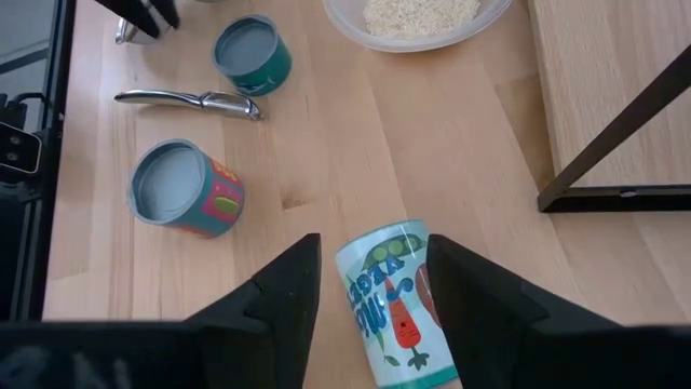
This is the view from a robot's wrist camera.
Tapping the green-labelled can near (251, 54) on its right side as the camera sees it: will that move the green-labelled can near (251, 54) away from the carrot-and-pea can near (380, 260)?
yes
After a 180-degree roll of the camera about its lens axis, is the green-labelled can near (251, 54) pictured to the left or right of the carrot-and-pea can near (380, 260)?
right
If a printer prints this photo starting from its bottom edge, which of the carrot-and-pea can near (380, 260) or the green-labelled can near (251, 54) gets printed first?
the carrot-and-pea can
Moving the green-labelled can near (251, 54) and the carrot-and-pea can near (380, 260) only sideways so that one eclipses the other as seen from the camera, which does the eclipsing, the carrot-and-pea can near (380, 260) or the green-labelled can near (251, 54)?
the carrot-and-pea can
